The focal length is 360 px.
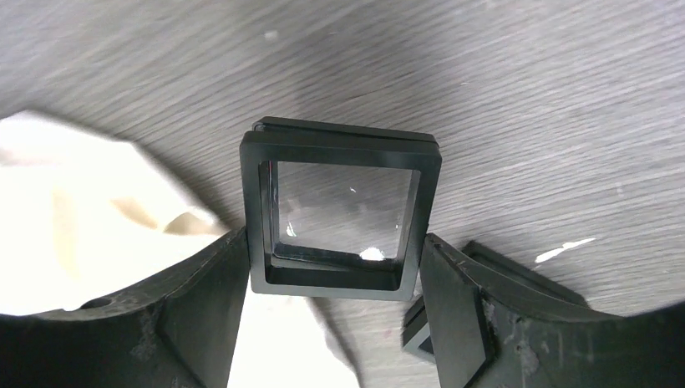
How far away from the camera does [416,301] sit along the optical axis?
20.6 cm

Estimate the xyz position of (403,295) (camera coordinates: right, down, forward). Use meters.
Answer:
(0.026, 0.043, 0.153)

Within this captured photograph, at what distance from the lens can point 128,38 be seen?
0.162 meters

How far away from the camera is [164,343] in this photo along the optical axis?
2.92 inches

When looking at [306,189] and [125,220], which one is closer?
[306,189]

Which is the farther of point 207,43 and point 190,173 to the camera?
point 190,173

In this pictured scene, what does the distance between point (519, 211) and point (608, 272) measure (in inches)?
2.21

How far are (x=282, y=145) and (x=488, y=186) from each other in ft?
0.321

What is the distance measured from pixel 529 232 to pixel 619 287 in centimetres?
5.6

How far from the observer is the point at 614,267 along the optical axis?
172 mm

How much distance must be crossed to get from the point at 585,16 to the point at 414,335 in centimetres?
15.8

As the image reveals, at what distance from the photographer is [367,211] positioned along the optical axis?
0.492ft

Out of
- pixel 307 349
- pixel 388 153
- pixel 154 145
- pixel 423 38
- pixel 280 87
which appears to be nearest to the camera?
pixel 388 153

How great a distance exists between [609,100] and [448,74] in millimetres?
62

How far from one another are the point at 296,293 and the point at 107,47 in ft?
0.468

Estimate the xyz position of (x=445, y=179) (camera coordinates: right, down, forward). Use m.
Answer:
(0.048, -0.007, 0.167)

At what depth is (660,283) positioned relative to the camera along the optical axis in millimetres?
172

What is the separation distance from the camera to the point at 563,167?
0.154m

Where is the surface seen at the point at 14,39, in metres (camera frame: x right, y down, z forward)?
(-0.158, -0.074, 0.173)

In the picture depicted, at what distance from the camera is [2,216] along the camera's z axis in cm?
15.7

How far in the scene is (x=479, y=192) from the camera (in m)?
0.167

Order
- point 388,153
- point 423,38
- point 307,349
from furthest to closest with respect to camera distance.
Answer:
point 307,349
point 423,38
point 388,153

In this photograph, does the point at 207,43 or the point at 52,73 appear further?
the point at 52,73
